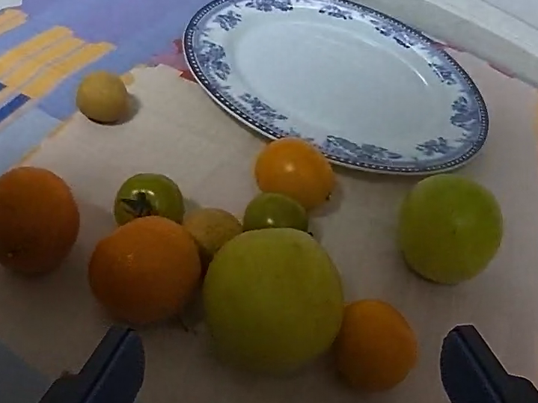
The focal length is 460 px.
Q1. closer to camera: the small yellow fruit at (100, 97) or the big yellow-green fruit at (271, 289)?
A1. The big yellow-green fruit.

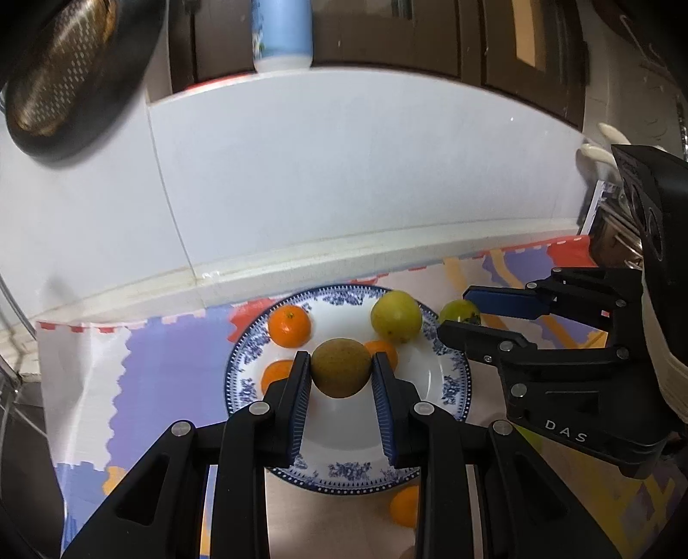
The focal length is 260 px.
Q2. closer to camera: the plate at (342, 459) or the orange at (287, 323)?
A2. The plate.

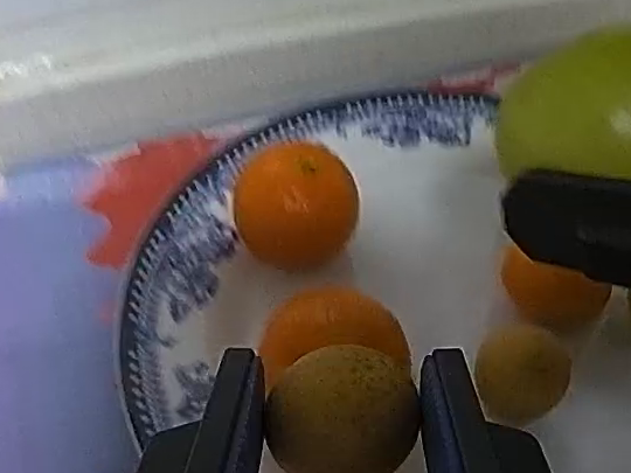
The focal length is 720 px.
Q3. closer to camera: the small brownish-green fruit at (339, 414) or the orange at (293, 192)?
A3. The small brownish-green fruit.

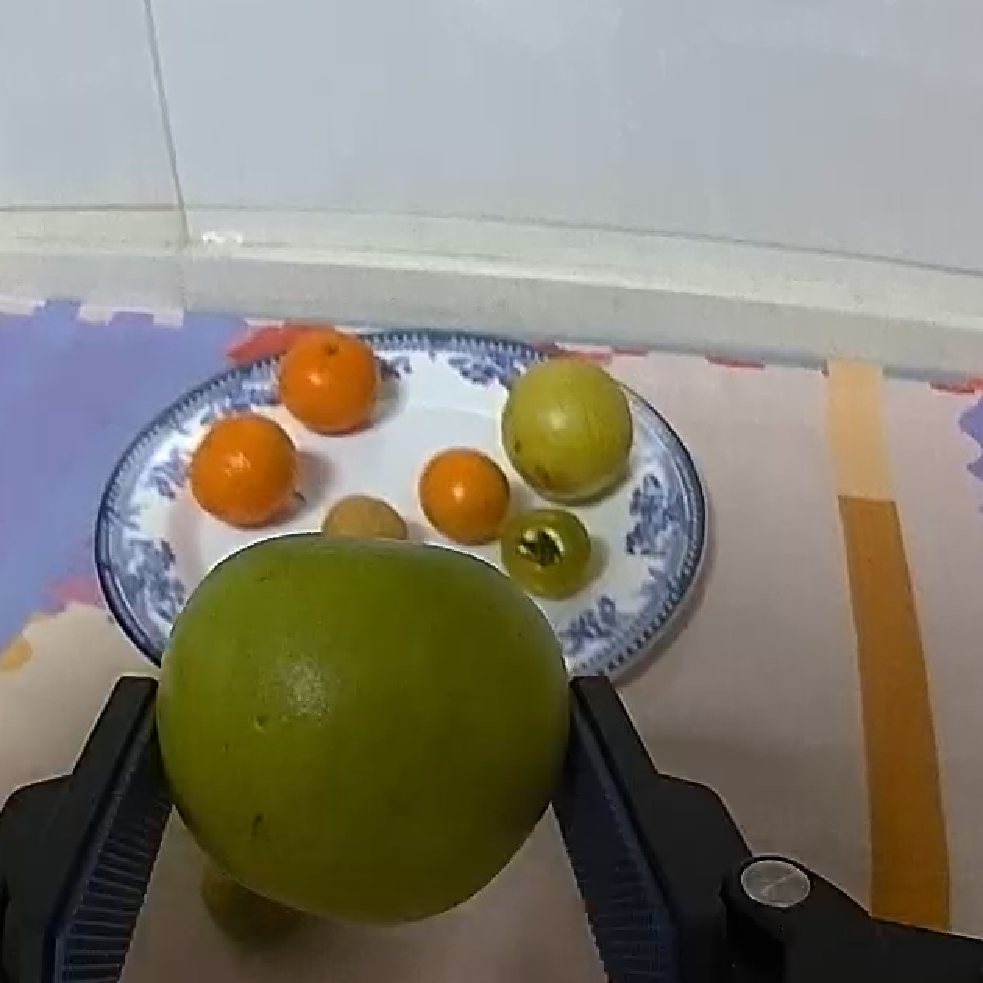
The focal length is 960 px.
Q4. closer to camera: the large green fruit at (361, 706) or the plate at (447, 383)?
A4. The large green fruit.

